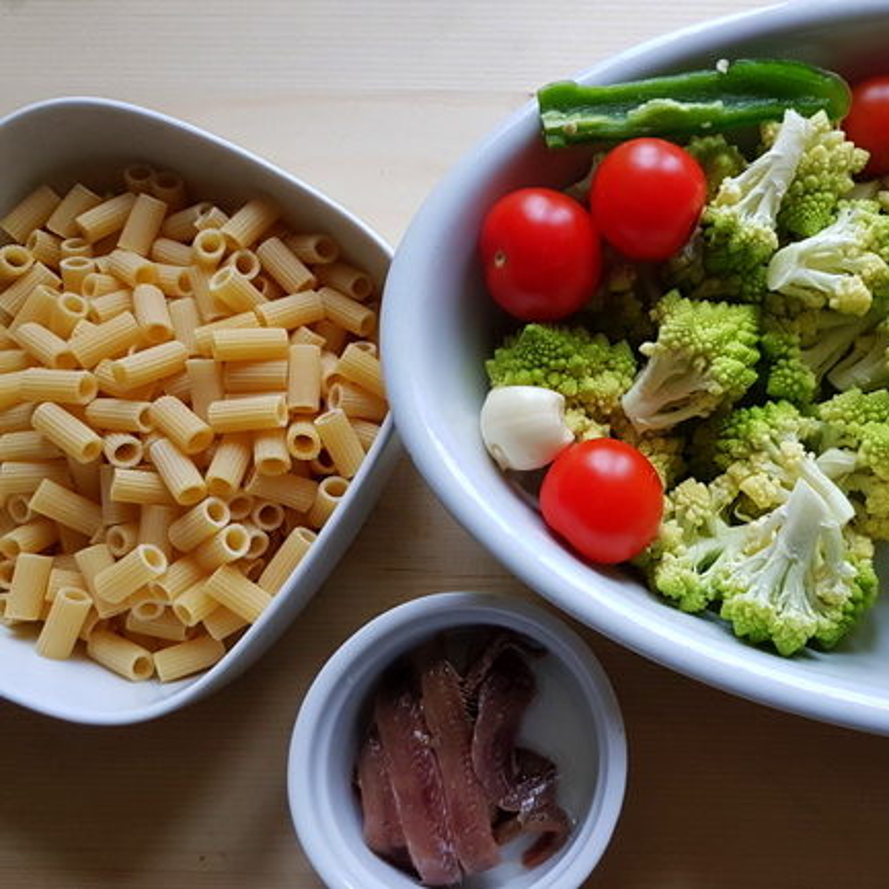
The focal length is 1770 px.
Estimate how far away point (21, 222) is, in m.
0.490
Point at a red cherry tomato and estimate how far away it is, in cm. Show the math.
Pixel: (540, 255)
Edges: (518, 189), (559, 317)
Span in pixels = √((559 - 518)² + (317 - 189)²) = 134 px
True span ≈ 3.3 cm
Depth = focal length × true span / span in pixels = 1770 × 3.3 / 134 = 43.6 cm
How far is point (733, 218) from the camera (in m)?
0.438
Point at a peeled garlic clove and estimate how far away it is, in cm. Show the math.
Pixel: (524, 426)
Edges: (479, 419), (573, 434)
Span in pixels = √((573 - 479)² + (434 - 419)²) = 95 px
True span ≈ 2.3 cm
Depth = focal length × true span / span in pixels = 1770 × 2.3 / 95 = 42.9 cm
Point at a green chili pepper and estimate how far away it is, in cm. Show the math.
Pixel: (690, 101)
Edges: (538, 113), (846, 85)
Span in pixels = √((846 - 538)² + (113 - 85)²) = 309 px
True span ≈ 7.7 cm
Depth = focal length × true span / span in pixels = 1770 × 7.7 / 309 = 44.1 cm
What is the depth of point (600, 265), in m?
0.448
